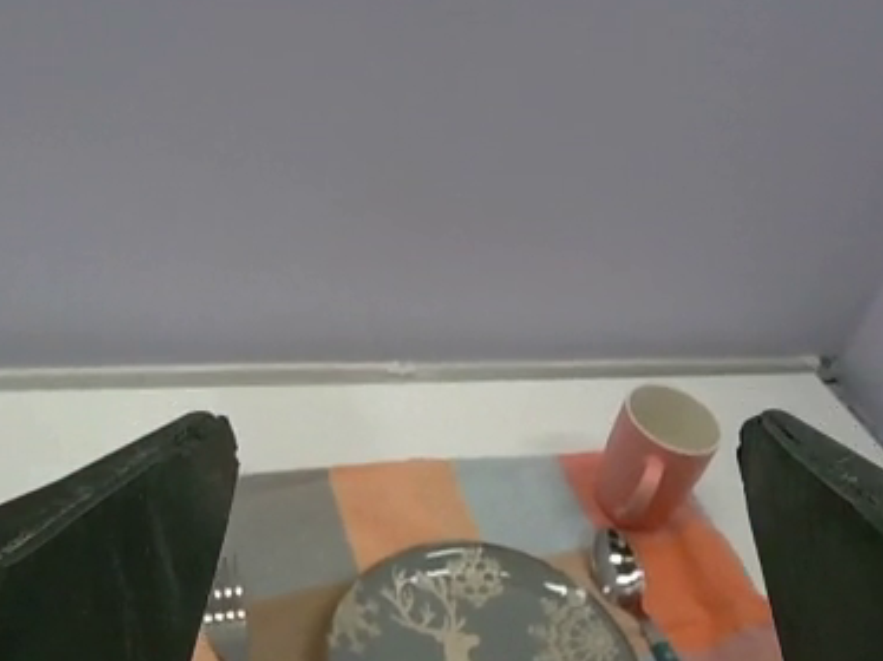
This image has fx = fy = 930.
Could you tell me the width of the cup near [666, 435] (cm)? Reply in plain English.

Somewhere near 7.3 centimeters.

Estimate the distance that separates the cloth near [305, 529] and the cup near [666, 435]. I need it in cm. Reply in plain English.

It comes to 29.2 centimeters.

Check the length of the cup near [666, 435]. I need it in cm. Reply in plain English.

It comes to about 12.0 centimeters.

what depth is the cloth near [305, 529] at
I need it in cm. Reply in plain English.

The cloth near [305, 529] sits about 65.1 centimeters away.

